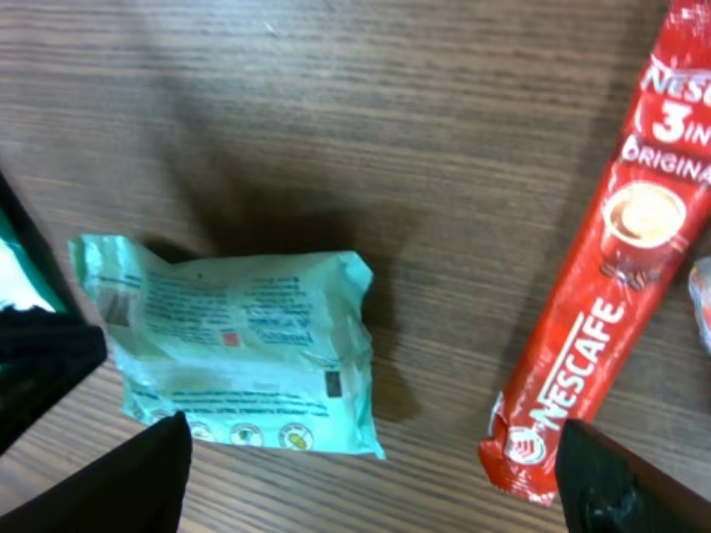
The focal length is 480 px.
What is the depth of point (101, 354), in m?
0.180
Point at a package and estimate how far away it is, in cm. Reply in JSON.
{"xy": [240, 339], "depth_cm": 16.2}
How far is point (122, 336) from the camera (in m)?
0.181
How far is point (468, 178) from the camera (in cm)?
15.0
